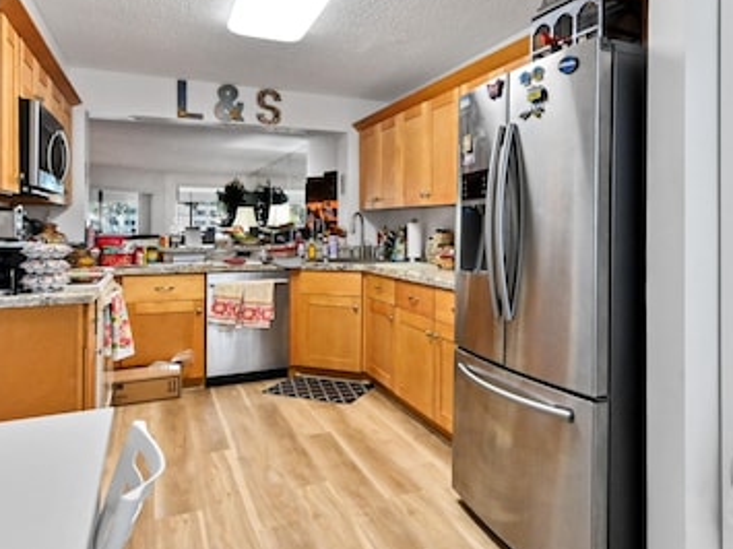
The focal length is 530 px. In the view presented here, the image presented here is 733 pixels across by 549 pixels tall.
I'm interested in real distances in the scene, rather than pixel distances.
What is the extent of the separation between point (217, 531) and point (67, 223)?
285cm

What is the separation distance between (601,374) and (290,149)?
5.03 m

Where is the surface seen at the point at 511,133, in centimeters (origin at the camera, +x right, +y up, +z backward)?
(54, 52, -187)

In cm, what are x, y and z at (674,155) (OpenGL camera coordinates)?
(90, 35, -144)

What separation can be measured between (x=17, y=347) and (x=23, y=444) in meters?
1.41

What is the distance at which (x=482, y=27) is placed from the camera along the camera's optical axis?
3.19m

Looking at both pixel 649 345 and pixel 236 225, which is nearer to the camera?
pixel 649 345

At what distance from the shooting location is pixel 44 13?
3.08m

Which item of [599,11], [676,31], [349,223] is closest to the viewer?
[676,31]

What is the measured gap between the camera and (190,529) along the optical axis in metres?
2.21

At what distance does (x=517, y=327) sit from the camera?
1.89 meters

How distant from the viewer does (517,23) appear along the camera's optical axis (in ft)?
10.2

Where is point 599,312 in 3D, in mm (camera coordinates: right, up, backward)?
(733, -115, -1600)

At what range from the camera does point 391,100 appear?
4.96 metres

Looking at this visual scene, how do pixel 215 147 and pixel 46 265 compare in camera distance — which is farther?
pixel 215 147

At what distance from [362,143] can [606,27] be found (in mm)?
3323

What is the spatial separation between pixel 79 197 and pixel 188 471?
2.44 m

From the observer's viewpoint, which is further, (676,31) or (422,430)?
(422,430)

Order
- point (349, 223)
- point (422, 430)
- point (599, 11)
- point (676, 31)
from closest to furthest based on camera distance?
point (676, 31), point (599, 11), point (422, 430), point (349, 223)

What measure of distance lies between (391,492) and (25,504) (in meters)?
1.79

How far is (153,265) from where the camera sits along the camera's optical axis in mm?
4136

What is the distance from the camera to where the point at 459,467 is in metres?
2.29

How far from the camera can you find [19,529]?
842mm
